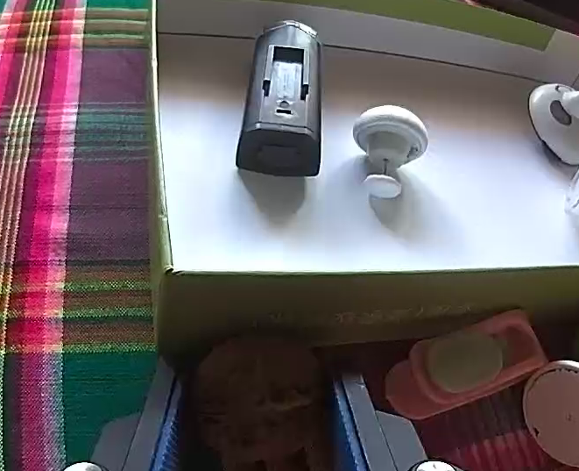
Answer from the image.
Query: How far does the green cardboard box @ x=431, y=306 lie from the point of view of this shot? In mm, please.
Result: Roughly 131 mm.
Query: distance from camera to the wrinkled brown walnut @ x=256, y=407? In mm, please.
Result: The depth is 108 mm.
Query: is the camera less than 50 mm away from the surface at x=559, y=402
Yes or no?
Result: no
Query: Which is the more distant of the surface at x=442, y=426 and the surface at x=496, y=173?
Result: The surface at x=496, y=173, by depth.
Query: Compute the depth of the surface at x=211, y=287 in camera coordinates. In mm, please.
Result: I'd say 107 mm.
